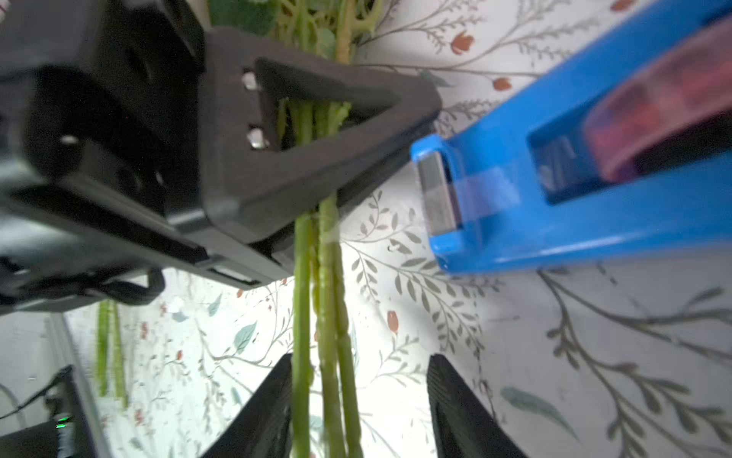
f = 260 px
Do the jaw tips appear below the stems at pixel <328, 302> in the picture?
yes

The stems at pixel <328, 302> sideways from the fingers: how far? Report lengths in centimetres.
left by 1.2 centimetres

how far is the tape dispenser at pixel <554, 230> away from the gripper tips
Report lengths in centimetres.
about 7.6 centimetres

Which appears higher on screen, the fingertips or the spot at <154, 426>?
the fingertips

